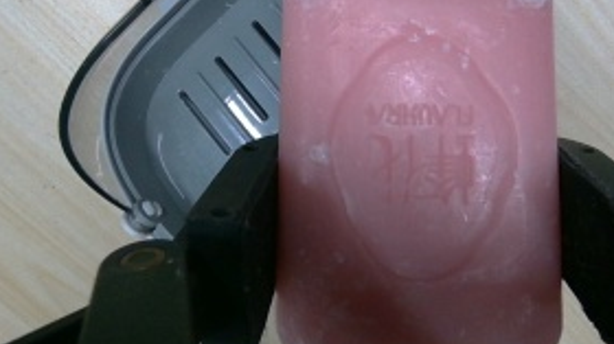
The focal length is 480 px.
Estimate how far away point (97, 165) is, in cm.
14.2
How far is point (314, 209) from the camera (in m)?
0.085
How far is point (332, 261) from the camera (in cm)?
8.5
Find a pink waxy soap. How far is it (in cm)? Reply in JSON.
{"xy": [419, 277], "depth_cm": 8.4}
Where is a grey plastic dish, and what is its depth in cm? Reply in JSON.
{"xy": [169, 101], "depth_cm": 15.1}
